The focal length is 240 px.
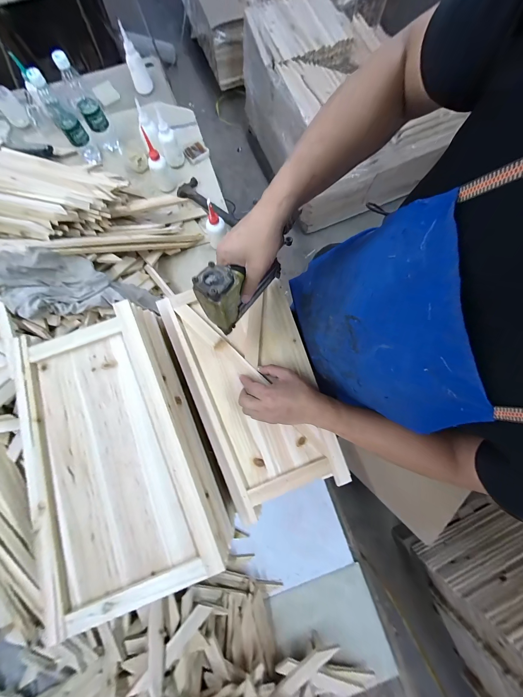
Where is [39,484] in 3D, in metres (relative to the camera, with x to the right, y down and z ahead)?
(-0.343, 0.210, 0.368)

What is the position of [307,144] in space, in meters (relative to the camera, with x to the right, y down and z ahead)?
(0.054, -0.241, 0.282)

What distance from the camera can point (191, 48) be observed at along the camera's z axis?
1.689 m

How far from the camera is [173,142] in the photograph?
29.85 inches

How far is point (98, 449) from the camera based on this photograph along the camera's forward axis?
38.0cm

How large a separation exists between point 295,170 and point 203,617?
0.829 meters

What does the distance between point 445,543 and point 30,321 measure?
1.738m

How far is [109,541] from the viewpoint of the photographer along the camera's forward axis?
36.7 centimetres

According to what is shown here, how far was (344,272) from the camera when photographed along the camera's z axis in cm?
34.4

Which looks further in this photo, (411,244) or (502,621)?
(502,621)

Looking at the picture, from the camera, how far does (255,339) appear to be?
0.484 m

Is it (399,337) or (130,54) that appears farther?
(130,54)

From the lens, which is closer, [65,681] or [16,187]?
[65,681]

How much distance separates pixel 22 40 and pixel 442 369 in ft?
9.718

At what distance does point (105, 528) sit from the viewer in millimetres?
370

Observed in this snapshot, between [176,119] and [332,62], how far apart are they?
918mm

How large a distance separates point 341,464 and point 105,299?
25.69 inches

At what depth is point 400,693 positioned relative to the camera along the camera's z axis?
0.583m

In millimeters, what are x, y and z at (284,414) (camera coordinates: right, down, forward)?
(40, 114, 415)

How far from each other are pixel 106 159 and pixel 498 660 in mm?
2173

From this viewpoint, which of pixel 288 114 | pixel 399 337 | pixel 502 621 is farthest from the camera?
pixel 288 114

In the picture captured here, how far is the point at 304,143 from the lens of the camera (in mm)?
282

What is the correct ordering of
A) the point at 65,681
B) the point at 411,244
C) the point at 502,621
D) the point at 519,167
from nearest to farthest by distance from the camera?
the point at 519,167, the point at 411,244, the point at 65,681, the point at 502,621
